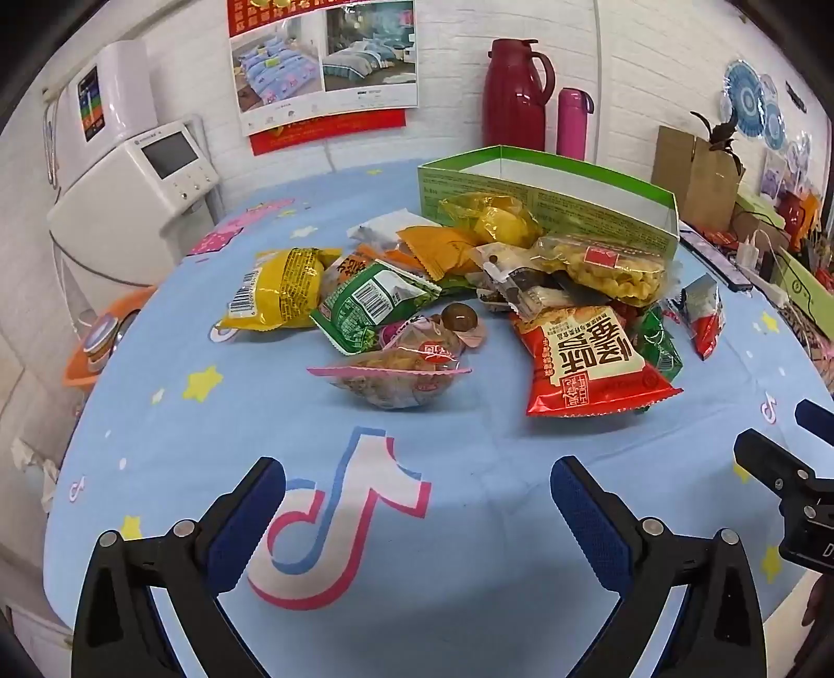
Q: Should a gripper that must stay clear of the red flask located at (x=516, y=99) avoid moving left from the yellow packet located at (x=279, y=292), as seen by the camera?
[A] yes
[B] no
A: [B]
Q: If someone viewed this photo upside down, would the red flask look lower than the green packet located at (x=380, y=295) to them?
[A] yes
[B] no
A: [A]
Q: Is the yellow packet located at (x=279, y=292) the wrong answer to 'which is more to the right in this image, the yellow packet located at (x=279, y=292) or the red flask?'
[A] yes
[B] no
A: [A]
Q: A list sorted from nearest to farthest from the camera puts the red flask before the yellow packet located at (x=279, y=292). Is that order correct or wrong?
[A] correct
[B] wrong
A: [B]
